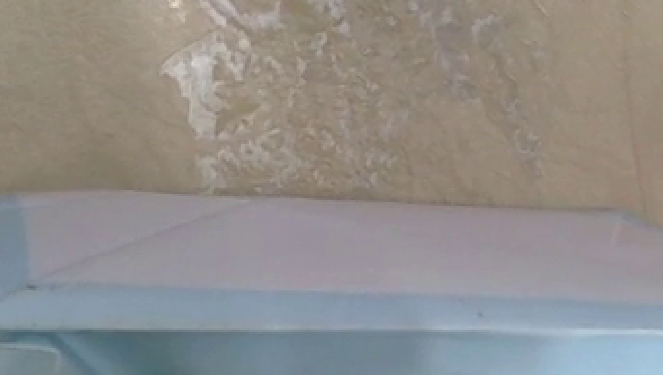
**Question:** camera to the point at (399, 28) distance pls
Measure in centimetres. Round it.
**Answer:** 25 cm

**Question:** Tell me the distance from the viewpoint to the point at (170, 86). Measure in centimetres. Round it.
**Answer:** 23 cm

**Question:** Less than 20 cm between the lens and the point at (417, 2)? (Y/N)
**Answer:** N

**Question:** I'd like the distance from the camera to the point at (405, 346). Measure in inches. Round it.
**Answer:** 6 in

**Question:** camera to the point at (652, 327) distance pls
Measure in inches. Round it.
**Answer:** 6 in

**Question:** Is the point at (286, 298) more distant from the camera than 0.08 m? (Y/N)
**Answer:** Y

